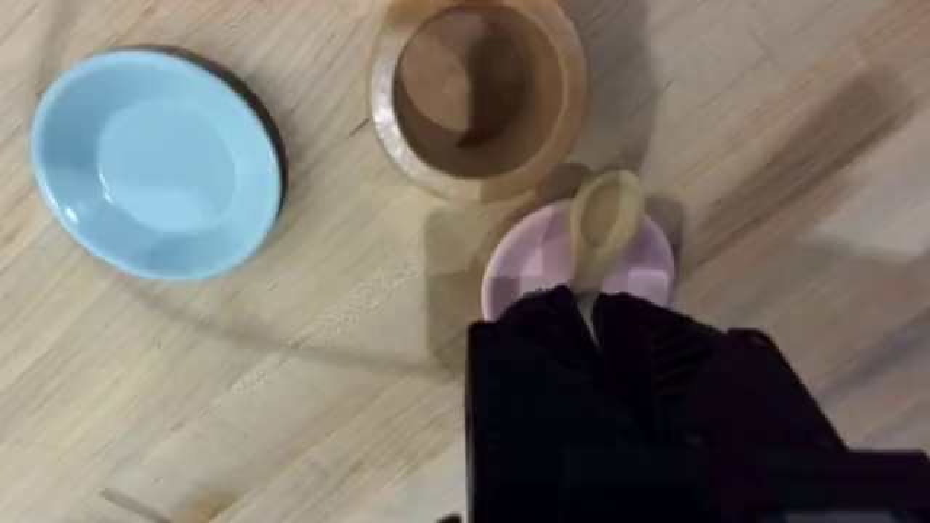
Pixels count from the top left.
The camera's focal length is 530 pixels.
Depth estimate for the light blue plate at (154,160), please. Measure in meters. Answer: 0.185 meters.
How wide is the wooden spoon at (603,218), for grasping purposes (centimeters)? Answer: 2.6 centimeters.
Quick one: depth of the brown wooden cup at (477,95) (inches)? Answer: 7.3 inches.
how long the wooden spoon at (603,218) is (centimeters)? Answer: 4.2 centimeters.
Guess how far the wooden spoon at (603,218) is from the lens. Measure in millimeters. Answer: 207 millimeters.
